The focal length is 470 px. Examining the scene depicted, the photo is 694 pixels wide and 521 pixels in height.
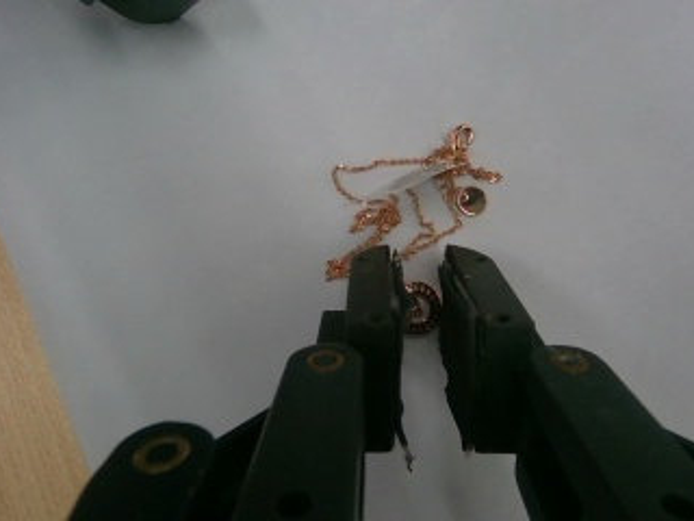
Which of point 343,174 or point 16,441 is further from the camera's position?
point 16,441

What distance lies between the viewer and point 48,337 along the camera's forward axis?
0.395 ft

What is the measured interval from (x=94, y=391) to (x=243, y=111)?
0.078 meters

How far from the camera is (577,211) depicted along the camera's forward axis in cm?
11.2

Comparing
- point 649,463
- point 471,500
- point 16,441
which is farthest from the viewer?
point 16,441

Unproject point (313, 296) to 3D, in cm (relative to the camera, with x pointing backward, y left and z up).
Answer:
(-11.5, 0.8, -0.9)

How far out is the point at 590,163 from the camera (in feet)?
0.370

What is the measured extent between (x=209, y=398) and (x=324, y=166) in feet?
0.207

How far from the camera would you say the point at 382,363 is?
0.074 m

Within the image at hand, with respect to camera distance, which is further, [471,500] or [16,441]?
[16,441]

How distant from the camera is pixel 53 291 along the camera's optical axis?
0.122 m

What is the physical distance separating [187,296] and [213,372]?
2.0 centimetres

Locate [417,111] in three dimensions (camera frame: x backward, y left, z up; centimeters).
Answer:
(-11.8, -1.8, 3.8)

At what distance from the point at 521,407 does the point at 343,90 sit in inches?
3.43

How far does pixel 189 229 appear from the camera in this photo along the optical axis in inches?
4.73

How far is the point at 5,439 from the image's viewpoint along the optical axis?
0.457 feet

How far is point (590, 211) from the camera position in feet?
0.365
